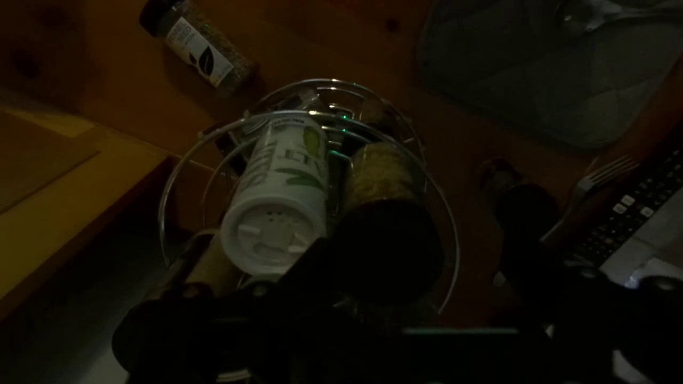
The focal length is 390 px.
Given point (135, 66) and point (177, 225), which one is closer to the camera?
point (135, 66)

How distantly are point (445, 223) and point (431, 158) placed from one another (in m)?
0.07

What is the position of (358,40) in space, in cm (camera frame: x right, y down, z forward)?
(1.3, -13.4, 34.2)

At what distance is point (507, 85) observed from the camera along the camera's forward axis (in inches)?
13.55

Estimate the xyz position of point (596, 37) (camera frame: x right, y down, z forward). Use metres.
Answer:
(0.207, -0.130, 0.322)

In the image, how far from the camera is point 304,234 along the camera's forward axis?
0.490 ft

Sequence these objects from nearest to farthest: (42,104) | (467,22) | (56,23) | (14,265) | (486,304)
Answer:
(14,265)
(467,22)
(56,23)
(42,104)
(486,304)

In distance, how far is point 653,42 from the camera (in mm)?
323

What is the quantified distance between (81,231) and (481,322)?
42.2 cm

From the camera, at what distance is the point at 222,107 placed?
37.4 centimetres

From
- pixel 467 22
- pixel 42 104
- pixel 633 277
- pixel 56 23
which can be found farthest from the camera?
pixel 633 277

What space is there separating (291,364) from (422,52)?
298 millimetres

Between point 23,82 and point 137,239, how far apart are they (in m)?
0.18

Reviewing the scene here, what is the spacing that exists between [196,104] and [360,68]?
0.16 m

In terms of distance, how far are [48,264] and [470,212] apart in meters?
0.36

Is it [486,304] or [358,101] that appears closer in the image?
[358,101]

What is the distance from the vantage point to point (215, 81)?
1.051 feet

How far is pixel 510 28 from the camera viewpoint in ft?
1.06

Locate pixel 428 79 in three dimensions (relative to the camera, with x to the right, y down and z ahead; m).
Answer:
(0.075, -0.103, 0.349)

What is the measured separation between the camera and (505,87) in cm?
34.5

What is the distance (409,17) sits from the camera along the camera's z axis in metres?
0.33

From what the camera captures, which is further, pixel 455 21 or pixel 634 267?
pixel 634 267

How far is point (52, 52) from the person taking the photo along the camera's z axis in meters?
0.36
